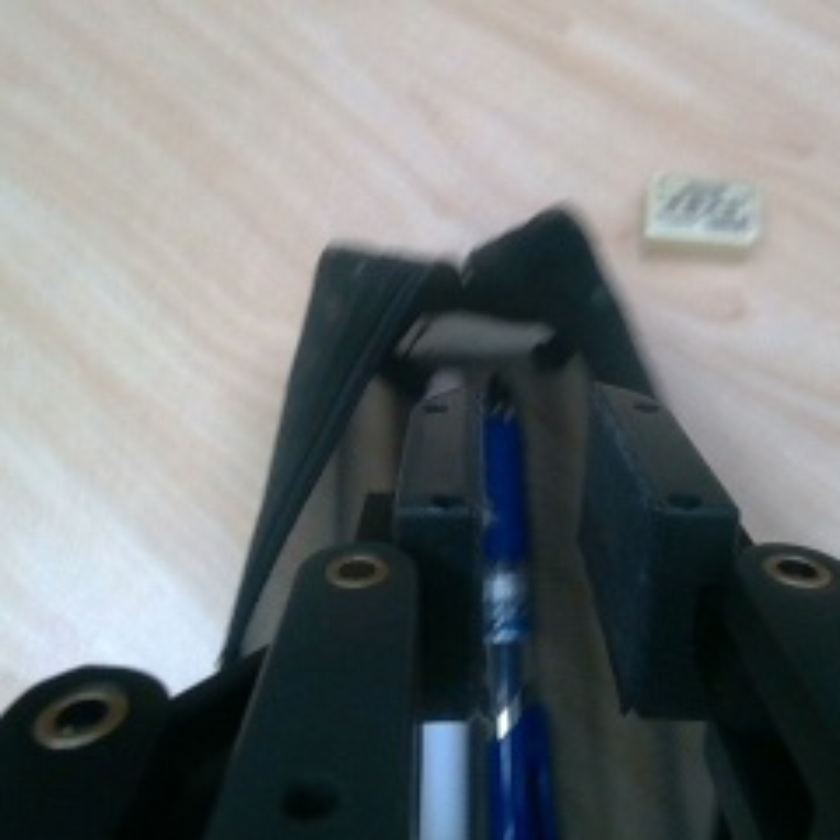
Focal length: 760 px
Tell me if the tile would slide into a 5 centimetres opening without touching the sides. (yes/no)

yes

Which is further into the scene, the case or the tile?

the tile

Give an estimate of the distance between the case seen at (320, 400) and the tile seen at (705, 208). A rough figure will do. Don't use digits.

fourteen centimetres

